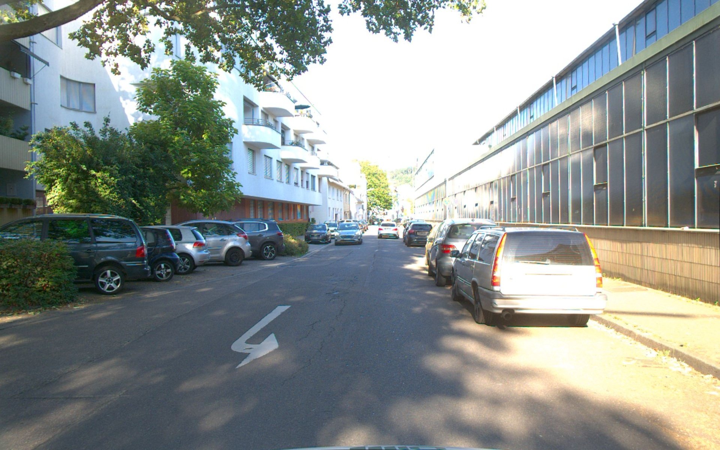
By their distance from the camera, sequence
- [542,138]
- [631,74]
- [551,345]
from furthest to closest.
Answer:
[542,138], [631,74], [551,345]

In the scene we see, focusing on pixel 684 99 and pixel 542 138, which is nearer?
pixel 684 99

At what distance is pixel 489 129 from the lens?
59899 millimetres

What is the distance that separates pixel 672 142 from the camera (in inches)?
444

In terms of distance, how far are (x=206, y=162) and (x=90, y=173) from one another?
6134 mm

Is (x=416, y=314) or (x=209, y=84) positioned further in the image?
(x=209, y=84)

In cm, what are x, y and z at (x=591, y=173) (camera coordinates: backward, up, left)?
(-1574, 118, -586)

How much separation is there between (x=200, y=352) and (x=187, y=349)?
1.20 feet

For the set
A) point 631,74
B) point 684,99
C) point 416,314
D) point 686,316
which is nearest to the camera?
point 686,316

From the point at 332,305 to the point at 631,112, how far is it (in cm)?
772

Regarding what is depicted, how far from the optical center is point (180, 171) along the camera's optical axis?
28779mm

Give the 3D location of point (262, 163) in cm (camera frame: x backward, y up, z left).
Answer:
(-4251, 388, 726)

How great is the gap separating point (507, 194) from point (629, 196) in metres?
13.0

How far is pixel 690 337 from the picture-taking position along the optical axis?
7.28 meters

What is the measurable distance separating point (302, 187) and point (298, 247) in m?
28.1

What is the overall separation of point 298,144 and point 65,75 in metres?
20.8

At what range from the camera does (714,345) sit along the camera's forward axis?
672 centimetres

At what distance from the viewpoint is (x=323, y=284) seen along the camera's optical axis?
1441 centimetres

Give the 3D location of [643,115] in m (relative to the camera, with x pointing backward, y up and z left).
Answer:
(-12.44, 2.07, -5.70)

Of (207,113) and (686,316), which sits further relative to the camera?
(207,113)

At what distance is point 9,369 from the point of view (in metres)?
6.56

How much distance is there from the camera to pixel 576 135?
16.7 meters

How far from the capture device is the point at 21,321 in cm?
1018
